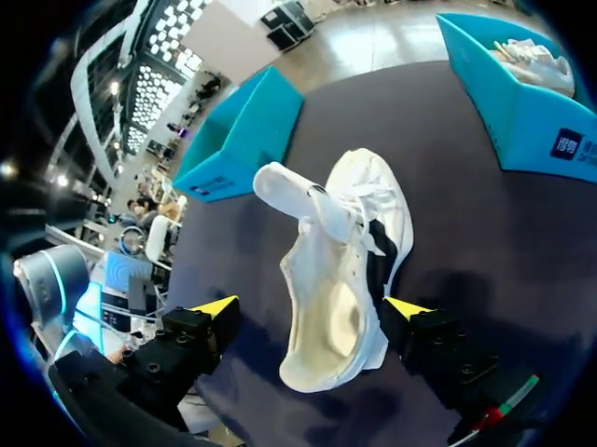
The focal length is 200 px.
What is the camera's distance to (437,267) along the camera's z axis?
191 millimetres

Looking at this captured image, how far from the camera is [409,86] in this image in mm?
283

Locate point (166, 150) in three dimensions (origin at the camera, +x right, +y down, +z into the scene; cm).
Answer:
(-483.2, -261.7, 483.0)

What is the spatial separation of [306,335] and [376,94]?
439 millimetres

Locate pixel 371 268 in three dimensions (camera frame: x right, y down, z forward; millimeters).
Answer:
(52, 34, 162)

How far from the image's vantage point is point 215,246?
1.573 feet

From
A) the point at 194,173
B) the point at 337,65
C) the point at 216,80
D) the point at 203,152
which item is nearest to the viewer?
the point at 194,173

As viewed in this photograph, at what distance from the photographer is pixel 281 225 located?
0.353 meters

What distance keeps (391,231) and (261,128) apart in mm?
321

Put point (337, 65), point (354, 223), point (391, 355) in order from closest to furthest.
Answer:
1. point (354, 223)
2. point (391, 355)
3. point (337, 65)

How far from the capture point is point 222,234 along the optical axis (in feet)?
1.546

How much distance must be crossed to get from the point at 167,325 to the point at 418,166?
30.8 centimetres

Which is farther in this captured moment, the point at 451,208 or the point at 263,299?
the point at 263,299

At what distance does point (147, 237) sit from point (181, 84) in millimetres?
5707

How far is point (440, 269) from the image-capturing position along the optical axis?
18.8cm

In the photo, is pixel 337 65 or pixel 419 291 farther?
pixel 337 65

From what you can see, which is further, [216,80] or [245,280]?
[216,80]

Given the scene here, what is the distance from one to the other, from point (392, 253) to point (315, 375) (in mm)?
137

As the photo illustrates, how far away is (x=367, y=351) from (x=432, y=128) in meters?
0.317

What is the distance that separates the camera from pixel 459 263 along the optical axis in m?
0.176

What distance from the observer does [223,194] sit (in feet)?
1.577

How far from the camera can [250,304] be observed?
1.122 ft

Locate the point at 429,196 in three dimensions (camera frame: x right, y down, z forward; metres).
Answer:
(0.153, -0.043, 0.220)
